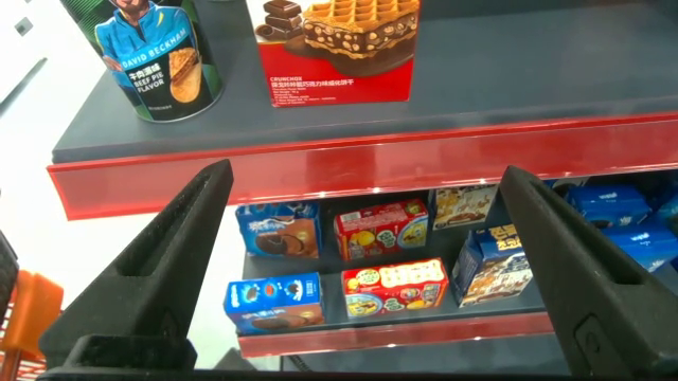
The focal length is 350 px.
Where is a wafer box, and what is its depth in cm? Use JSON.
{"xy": [335, 42], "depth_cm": 20.6}
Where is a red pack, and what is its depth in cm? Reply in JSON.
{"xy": [382, 229], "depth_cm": 56.3}
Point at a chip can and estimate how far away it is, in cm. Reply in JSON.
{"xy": [144, 35], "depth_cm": 20.1}
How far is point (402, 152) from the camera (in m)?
0.229
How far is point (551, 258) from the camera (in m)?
0.096
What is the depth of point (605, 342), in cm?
7.6
